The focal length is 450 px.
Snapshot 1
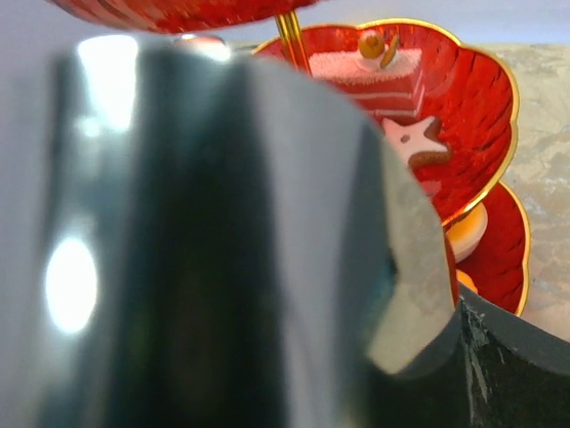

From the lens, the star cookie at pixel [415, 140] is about 23.4 cm away.
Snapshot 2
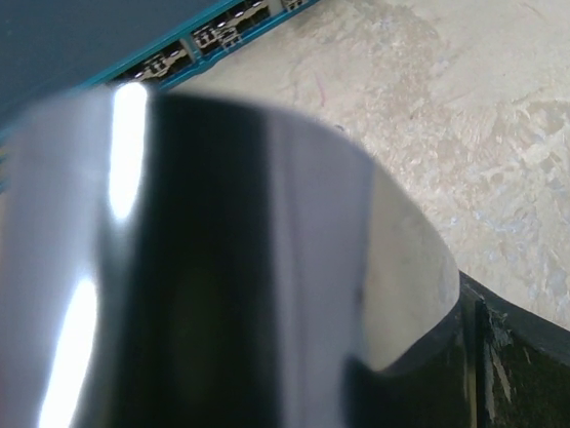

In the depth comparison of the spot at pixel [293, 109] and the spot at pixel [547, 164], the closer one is the spot at pixel [547, 164].
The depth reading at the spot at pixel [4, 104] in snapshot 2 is 31.3 cm.
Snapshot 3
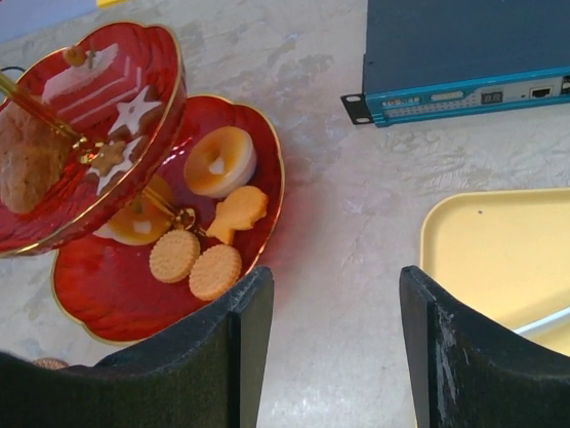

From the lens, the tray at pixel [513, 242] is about 30.2 cm away.
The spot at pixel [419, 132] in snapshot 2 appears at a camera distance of 28.8 cm.
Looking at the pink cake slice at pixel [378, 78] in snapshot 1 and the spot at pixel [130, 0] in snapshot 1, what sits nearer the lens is the spot at pixel [130, 0] in snapshot 1.
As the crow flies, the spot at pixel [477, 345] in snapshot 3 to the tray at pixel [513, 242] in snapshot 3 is 26.1 cm.
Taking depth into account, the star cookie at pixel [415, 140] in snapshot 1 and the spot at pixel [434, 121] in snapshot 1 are 1.7 cm apart.
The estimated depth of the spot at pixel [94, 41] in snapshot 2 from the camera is 31.5 cm.
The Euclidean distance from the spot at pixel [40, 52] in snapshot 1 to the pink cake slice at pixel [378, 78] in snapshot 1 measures 51.6 cm.
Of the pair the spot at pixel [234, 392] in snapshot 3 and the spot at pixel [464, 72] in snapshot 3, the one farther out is the spot at pixel [464, 72] in snapshot 3.
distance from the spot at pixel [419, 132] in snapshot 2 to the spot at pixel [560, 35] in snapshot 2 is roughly 12.3 cm
